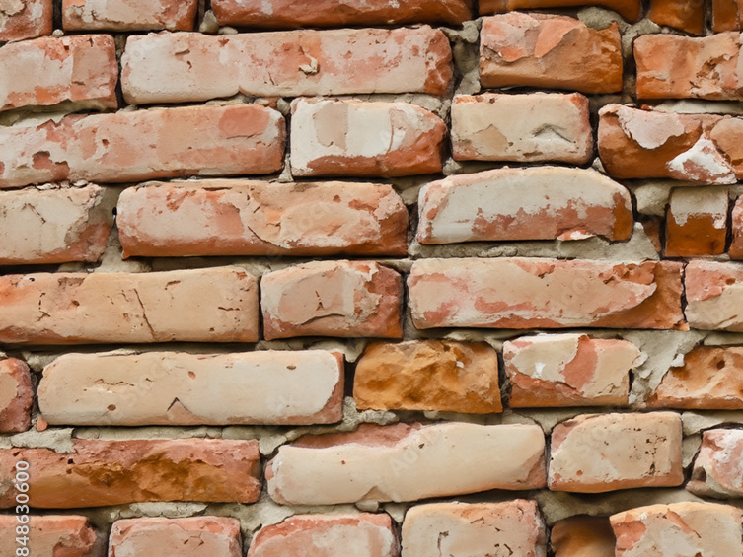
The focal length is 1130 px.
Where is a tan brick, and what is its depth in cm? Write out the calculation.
Pixel: (283, 71)
Edges: (123, 68), (449, 59)
Span in pixels = √((449 - 123)² + (68 - 59)²) = 326 px
Actual span ≈ 25.0 cm
Depth = focal length × actual span / span in pixels = 1130 × 25.0 / 326 = 86.7 cm
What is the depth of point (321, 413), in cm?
85.3
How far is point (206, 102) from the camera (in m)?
0.873
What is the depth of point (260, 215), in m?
0.859
